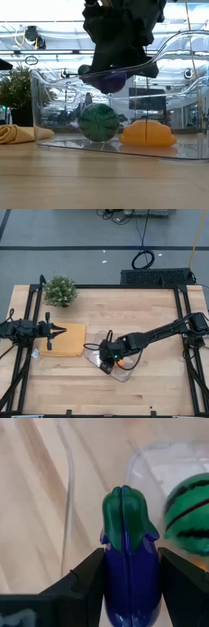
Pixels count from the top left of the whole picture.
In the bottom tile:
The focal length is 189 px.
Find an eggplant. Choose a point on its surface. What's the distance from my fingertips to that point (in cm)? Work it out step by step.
Where the fingertips would meet: pixel (131, 555), depth ≈ 10.9 cm
Eggplant: pixel (126, 554), depth ≈ 8.0 cm
Ahead = object depth - fingertip depth = 8.0 - 10.9 = -2.9 cm
Right of the fingertips ≈ -0.5 cm
Down from the fingertips ≈ -0.5 cm
Straight-line distance = sqrt(ahead^2 + right^2 + down^2) = sqrt((-2.9)^2 + (-0.5)^2 + (-0.5)^2) = 3.0 cm
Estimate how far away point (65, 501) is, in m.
0.216
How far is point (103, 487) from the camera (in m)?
0.199
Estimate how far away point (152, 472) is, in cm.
18.1
